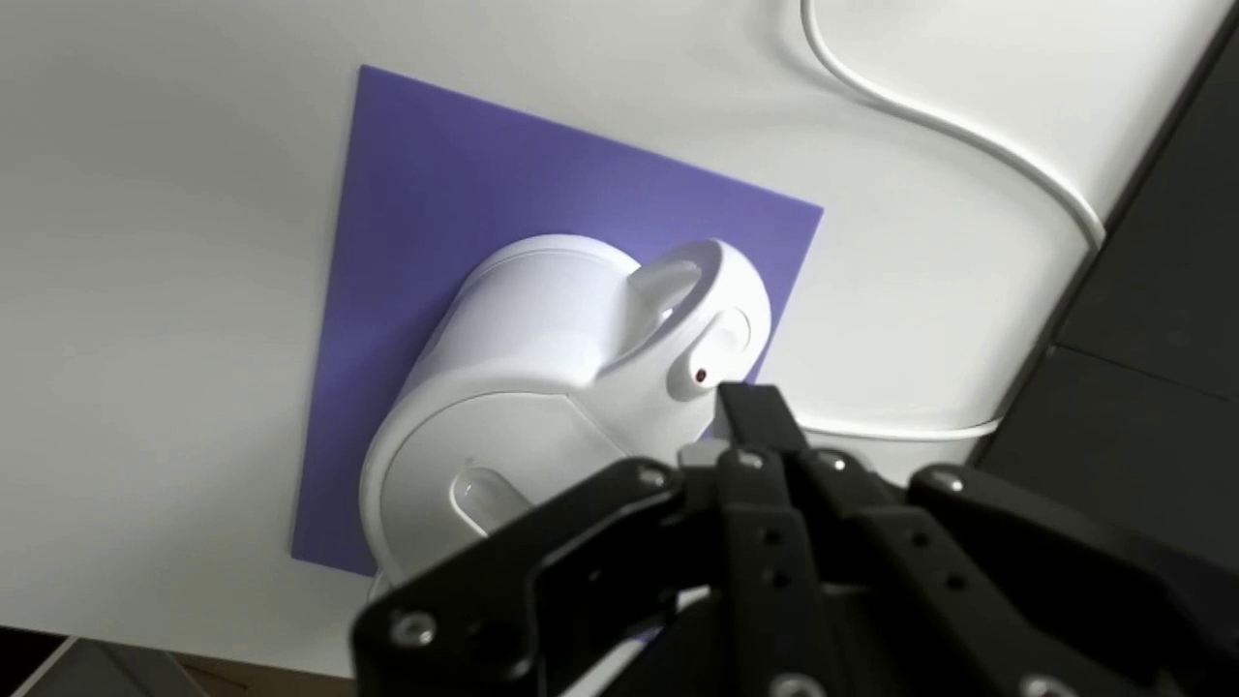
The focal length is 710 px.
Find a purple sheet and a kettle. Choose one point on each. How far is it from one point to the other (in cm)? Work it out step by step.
Purple sheet: at (470, 175), depth ≈ 38.7 cm
Kettle: at (583, 349), depth ≈ 26.0 cm
Offset in the image plane ≈ 11.7 cm
Depth offset = 38.7 − 26.0 = 12.7 cm
Total distance = √(offset in the image plane² + depth offset²) = √(11.7² + 12.7²) = 17.3 cm
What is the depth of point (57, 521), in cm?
48.0
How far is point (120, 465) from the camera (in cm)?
46.2
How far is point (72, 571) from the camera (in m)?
0.50
